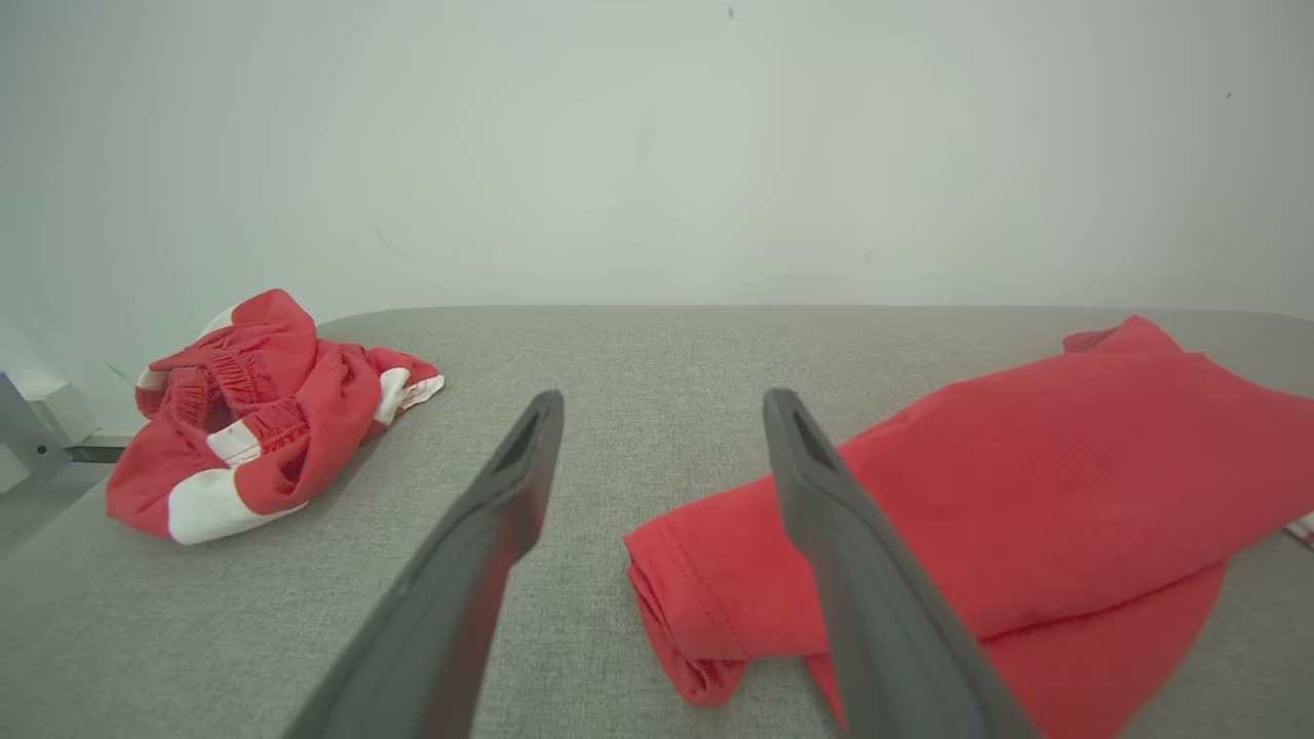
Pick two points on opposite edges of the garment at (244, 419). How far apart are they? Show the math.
Physical size ≈ 14.5 cm
Edge pixels: (125, 522), (334, 343)
Size in pixels = √((334 − 125)² + (522 − 343)²) = 275 px
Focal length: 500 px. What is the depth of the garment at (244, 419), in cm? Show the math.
Distance from the camera = focal length × physical size ÷ size in pixels = 500 × 14.5 ÷ 275 = 26.4 cm
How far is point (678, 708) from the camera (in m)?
0.169
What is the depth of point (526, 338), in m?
0.401
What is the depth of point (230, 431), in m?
0.233
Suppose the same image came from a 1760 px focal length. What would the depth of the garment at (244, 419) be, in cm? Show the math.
Distance from the camera = focal length × physical size ÷ size in pixels = 1760 × 14.5 ÷ 275 = 92.8 cm
